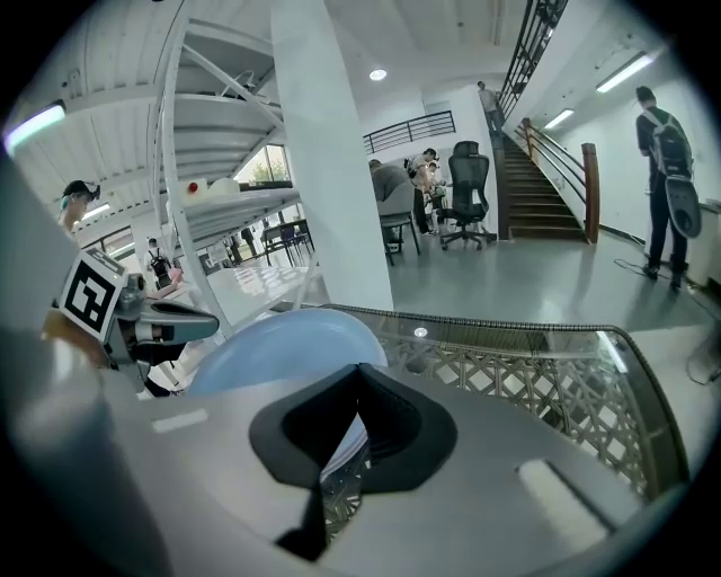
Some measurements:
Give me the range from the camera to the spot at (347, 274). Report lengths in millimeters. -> 701mm
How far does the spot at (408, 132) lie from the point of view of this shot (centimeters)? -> 474.3cm
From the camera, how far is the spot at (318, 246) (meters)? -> 0.687m
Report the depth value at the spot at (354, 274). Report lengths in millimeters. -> 704mm
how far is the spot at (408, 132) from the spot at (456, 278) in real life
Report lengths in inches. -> 250.3in
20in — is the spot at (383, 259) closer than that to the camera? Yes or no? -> no
